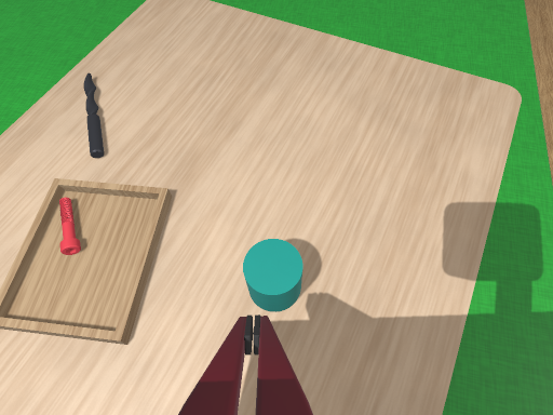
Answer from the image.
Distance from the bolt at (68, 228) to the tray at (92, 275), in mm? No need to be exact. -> 38 mm.
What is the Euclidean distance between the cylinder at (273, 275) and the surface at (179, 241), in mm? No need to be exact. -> 86 mm.
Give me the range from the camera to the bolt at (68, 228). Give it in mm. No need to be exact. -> 267 mm.
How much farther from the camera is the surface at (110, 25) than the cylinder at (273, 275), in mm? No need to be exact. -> 182 mm.
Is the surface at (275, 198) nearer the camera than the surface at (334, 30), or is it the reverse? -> The surface at (275, 198).
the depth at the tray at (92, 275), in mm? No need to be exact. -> 259 mm.
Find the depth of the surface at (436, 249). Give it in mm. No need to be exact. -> 265 mm.
